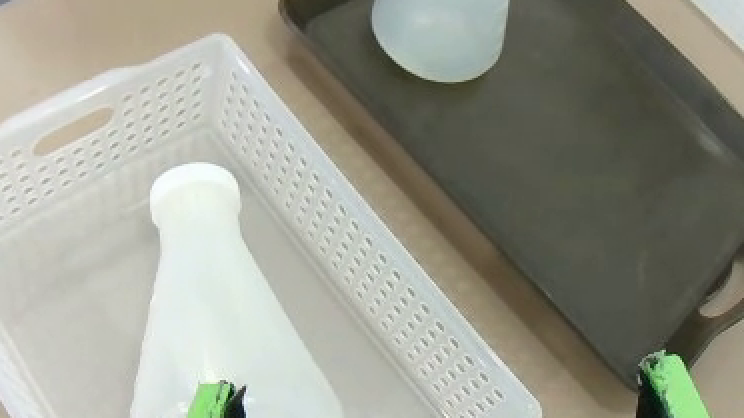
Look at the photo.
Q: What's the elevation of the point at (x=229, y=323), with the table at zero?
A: Its height is 6.8cm.
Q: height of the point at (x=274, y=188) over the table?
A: Its height is 1.9cm.
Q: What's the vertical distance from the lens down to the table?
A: It's 40.5cm up.
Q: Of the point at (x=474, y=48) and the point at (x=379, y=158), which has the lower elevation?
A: The point at (x=379, y=158) is lower.
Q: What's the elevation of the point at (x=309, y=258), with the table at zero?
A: Its height is 0.0cm.
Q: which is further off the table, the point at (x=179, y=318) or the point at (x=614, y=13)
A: It's the point at (x=179, y=318).
